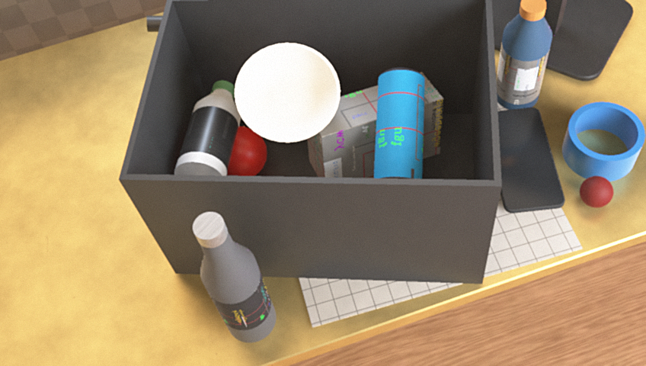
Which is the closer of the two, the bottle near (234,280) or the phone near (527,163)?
The bottle
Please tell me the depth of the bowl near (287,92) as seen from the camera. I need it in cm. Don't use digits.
Eighty-six centimetres
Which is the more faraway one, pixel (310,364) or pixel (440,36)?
Pixel (310,364)
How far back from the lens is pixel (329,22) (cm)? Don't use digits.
Ninety centimetres
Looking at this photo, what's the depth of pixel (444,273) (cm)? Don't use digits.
Eighty-seven centimetres
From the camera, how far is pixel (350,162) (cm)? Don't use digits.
Eighty-eight centimetres
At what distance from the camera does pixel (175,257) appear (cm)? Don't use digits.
Ninety centimetres
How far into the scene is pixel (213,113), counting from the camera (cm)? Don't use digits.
Ninety centimetres
